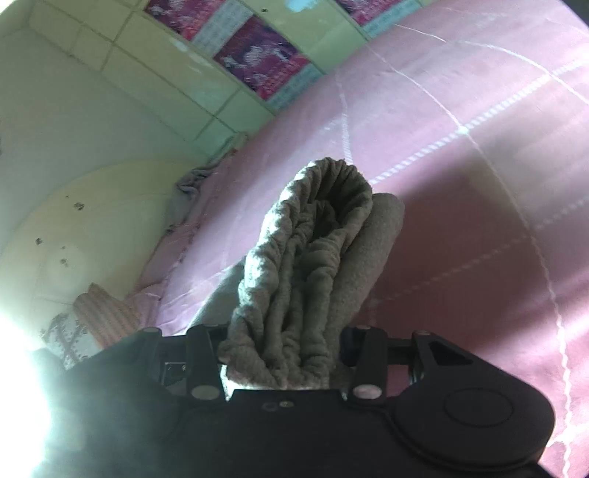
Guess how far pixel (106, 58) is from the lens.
Somewhere near 123.3cm.
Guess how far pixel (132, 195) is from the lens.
Somewhere near 127.1cm.
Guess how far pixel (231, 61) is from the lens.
Somewhere near 134.3cm.
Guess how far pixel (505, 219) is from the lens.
Somewhere near 15.6cm.
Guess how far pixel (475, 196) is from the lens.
Somewhere near 18.6cm.
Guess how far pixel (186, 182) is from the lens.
Somewhere near 123.3cm.
